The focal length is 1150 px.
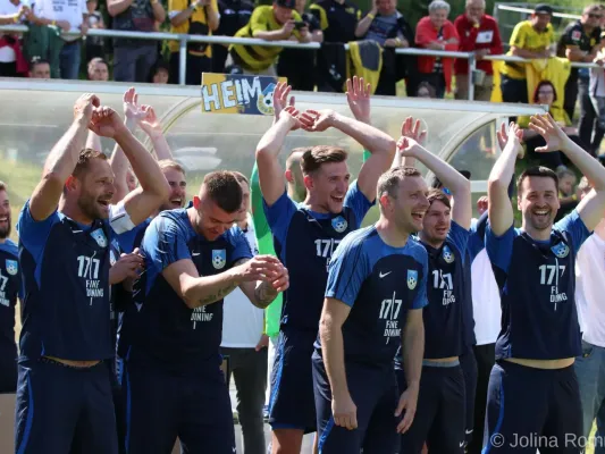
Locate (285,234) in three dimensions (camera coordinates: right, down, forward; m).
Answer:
(-0.10, 0.04, 6.77)

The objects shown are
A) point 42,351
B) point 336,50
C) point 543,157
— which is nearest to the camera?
point 42,351

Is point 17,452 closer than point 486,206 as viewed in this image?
Yes

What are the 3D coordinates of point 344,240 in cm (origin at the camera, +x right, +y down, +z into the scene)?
(23, 7, 619)

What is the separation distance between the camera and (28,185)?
925cm

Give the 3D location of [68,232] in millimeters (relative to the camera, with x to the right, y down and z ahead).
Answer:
(-1172, 26, 5780)

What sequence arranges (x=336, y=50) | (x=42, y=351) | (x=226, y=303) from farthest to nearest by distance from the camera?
(x=336, y=50) > (x=226, y=303) > (x=42, y=351)

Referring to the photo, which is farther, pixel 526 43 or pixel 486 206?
pixel 526 43

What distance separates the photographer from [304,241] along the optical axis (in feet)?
22.1

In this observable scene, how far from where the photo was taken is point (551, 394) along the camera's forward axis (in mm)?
6691

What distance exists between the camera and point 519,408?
21.9ft

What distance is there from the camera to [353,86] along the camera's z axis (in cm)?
747

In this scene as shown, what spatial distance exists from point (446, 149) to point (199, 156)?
218cm

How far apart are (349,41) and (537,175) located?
6757 mm

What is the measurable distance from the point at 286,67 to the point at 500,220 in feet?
21.6

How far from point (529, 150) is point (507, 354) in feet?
30.2

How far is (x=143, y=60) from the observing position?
40.5ft

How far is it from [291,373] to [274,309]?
0.72 meters

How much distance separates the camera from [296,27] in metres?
12.7

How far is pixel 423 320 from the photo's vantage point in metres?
6.93

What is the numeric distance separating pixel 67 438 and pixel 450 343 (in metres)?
2.38

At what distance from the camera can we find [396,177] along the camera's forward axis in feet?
20.3

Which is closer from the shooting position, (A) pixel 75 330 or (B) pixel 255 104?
(A) pixel 75 330
